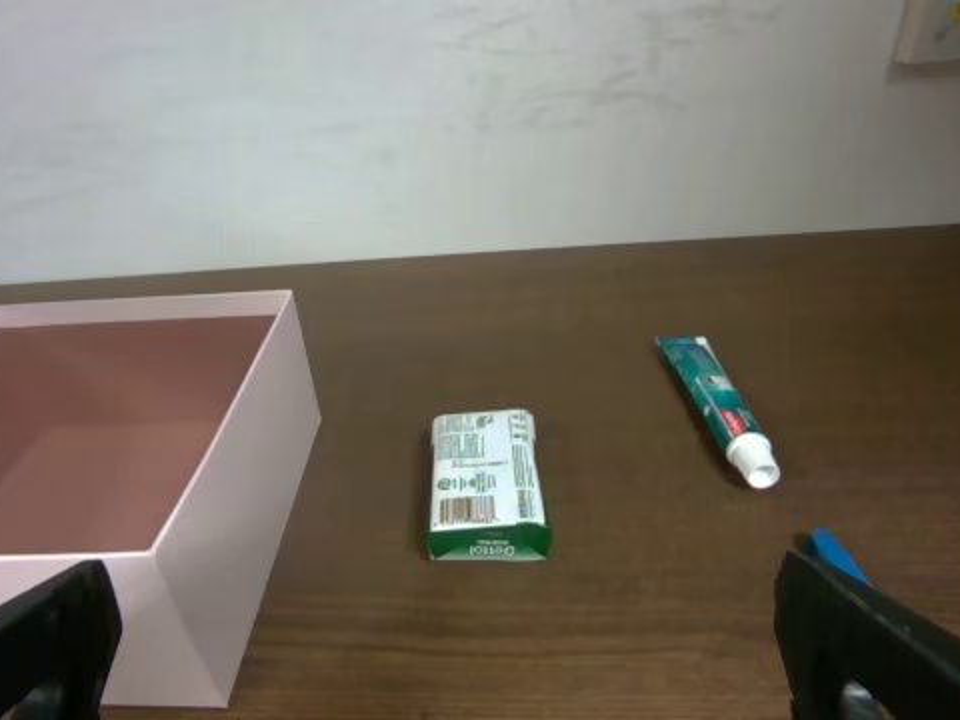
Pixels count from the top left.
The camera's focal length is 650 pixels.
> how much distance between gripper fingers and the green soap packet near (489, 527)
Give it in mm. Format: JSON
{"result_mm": 202}
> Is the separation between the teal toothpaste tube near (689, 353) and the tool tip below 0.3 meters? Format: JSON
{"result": false}
